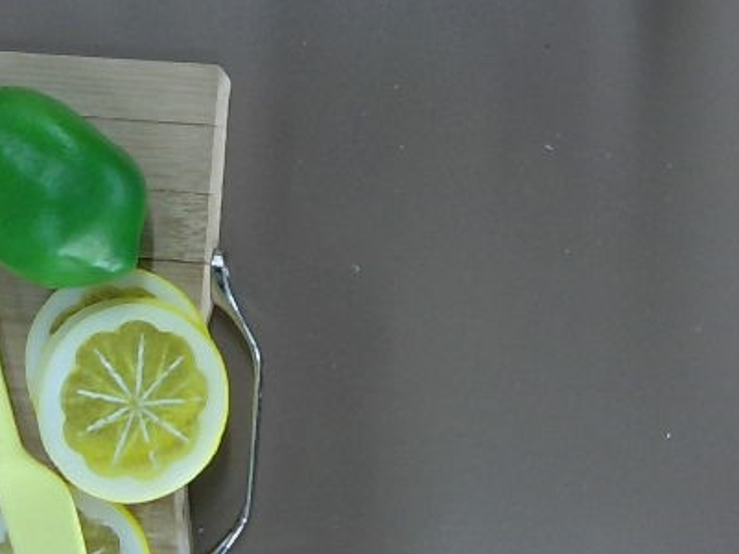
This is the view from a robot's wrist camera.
What is the distance between the camera and the spot at pixel (x=61, y=494), in millimetres? Number only.

263

Checking: how far is the spot at pixel (x=603, y=273) from my camera right now, in millimetres? Number only.

289

So how far away from us is the spot at pixel (x=233, y=37) in this picture, in millimetres? Number only.

288

